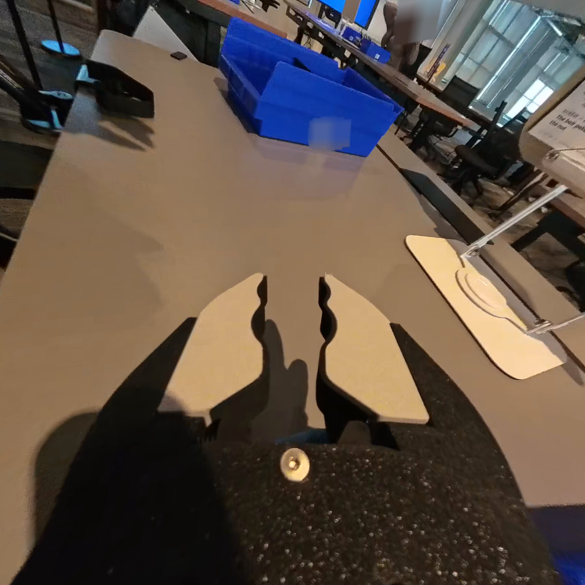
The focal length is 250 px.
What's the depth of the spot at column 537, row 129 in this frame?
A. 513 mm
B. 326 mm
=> B
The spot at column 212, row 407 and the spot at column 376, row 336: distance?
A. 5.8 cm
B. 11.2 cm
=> A
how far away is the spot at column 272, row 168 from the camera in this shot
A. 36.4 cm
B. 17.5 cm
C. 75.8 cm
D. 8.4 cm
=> A
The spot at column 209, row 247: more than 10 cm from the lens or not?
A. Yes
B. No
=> A
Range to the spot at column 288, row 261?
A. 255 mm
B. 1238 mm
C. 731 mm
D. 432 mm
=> A
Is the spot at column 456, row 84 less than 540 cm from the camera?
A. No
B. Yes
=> B
